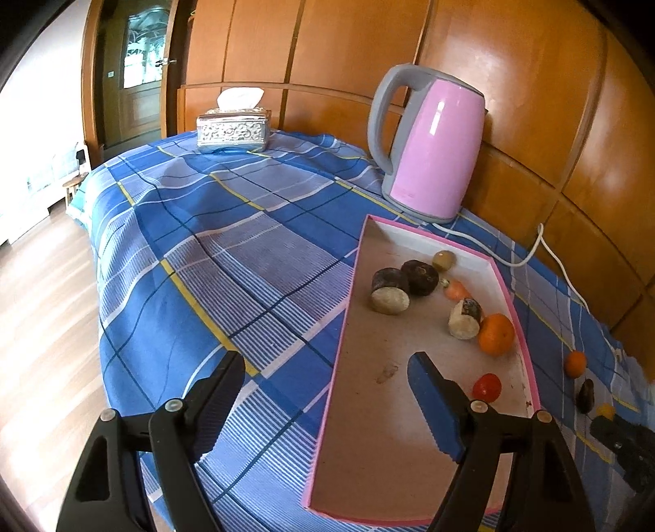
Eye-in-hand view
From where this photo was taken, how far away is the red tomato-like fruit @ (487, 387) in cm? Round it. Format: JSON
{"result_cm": 16}

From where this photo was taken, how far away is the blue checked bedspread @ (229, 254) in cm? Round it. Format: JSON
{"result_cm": 25}

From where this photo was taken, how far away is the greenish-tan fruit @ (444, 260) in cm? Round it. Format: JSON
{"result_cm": 28}

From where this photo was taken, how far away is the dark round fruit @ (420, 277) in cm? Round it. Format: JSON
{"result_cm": 24}

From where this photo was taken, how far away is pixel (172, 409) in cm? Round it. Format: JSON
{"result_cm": 6}

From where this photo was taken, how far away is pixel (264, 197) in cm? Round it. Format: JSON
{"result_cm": 35}

